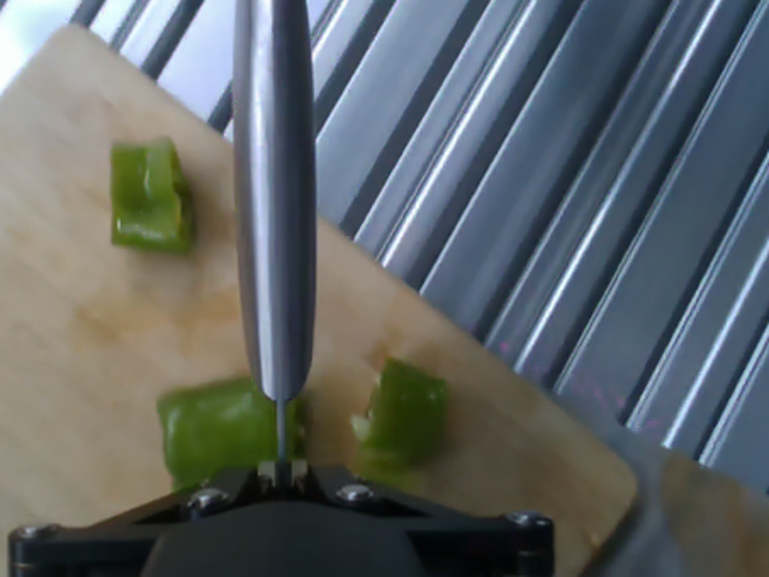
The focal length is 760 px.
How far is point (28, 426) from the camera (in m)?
0.335
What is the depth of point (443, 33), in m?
0.372
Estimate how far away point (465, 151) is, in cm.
36.9
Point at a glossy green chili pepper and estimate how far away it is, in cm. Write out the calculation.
Pixel: (150, 192)
Edges: (150, 145), (154, 250)
Span in pixels = sqrt((154 - 150)**2 + (250 - 145)**2) = 105 px
True span ~ 4.4 cm
Distance = focal length * true span / span in pixels = 760 * 4.4 / 105 = 31.8 cm
